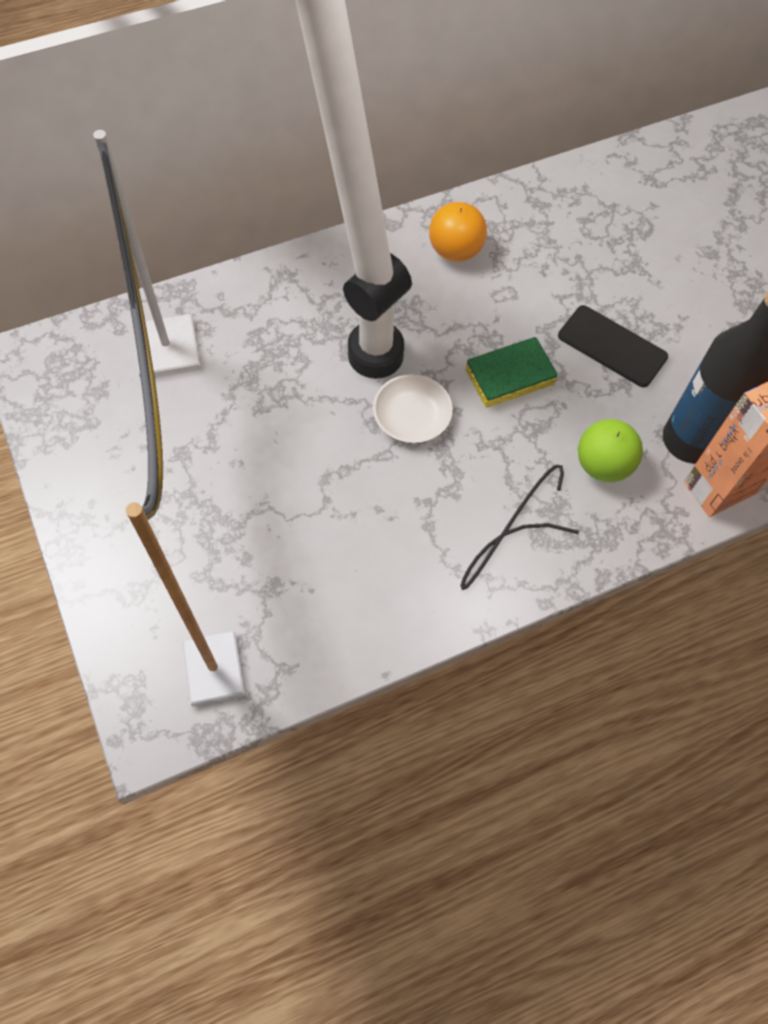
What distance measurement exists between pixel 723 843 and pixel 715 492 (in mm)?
1000

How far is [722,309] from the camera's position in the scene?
131.8 cm

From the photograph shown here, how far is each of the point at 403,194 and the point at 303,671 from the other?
0.865 m

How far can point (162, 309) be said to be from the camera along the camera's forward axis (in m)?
1.296

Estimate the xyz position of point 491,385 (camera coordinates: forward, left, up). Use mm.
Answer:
(1226, -140, 165)

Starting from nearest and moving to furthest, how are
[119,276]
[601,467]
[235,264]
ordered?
1. [601,467]
2. [235,264]
3. [119,276]

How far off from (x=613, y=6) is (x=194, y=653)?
1118mm

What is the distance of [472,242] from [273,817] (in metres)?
1.160

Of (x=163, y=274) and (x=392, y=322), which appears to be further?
(x=163, y=274)

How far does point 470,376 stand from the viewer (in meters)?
1.251

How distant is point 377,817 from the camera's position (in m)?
1.840

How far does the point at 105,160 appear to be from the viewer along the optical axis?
3.099ft

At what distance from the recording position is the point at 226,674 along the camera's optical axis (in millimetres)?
1063

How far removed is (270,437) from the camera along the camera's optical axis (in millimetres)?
1213

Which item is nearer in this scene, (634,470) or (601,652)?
(634,470)

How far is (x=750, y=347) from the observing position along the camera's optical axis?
1.015 meters

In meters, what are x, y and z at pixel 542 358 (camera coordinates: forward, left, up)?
(1.246, -0.210, 0.204)
